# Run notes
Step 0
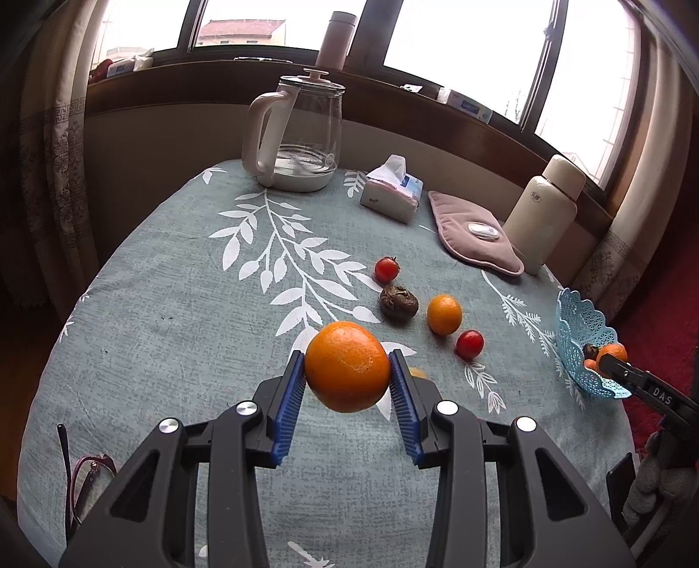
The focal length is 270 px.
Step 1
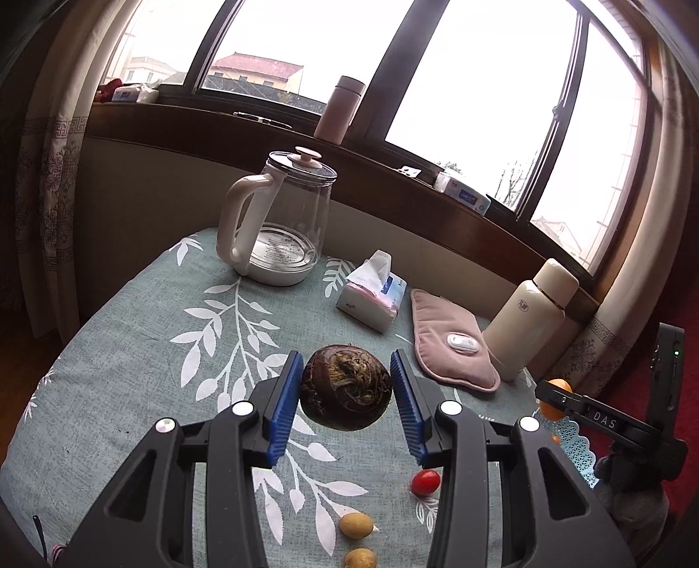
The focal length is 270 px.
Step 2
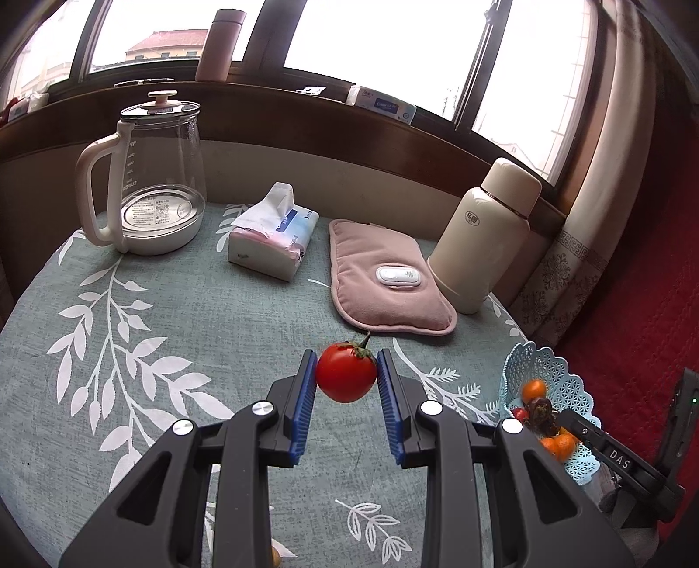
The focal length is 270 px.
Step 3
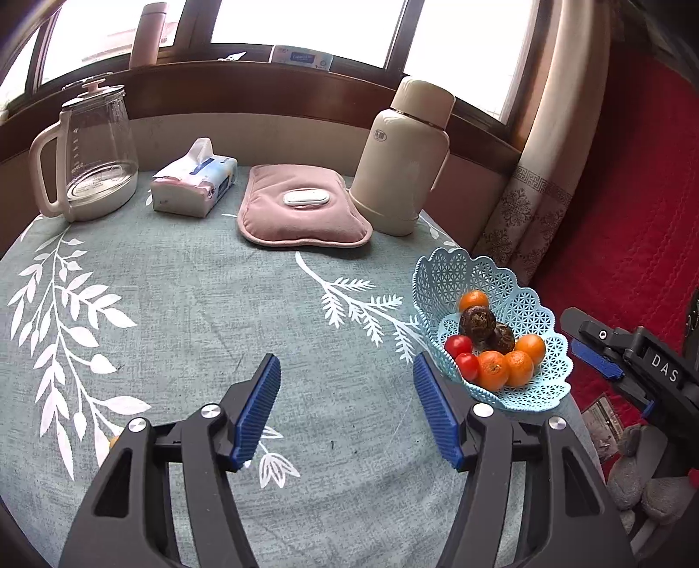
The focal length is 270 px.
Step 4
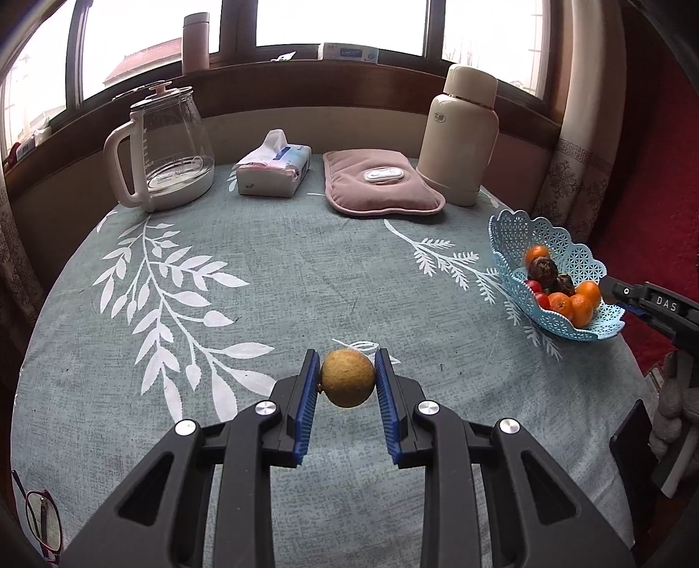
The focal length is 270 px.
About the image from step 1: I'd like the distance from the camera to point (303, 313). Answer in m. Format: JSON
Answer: {"estimate_m": 0.385}
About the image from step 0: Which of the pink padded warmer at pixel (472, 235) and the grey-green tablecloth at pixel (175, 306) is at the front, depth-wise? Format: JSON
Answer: {"estimate": "grey-green tablecloth"}
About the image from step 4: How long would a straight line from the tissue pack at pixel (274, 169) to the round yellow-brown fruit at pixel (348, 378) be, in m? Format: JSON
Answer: {"estimate_m": 0.341}
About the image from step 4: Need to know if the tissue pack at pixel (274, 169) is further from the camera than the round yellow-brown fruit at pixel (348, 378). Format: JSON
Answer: {"estimate": true}
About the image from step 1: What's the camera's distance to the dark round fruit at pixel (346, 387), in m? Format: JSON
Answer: {"estimate_m": 0.103}
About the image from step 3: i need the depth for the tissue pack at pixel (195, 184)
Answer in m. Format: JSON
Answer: {"estimate_m": 0.290}
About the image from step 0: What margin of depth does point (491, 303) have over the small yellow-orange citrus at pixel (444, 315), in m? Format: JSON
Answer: {"estimate_m": 0.083}
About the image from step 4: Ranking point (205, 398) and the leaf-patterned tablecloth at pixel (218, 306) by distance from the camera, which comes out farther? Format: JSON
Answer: {"estimate": "leaf-patterned tablecloth at pixel (218, 306)"}
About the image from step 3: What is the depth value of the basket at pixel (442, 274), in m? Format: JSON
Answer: {"estimate_m": 0.308}
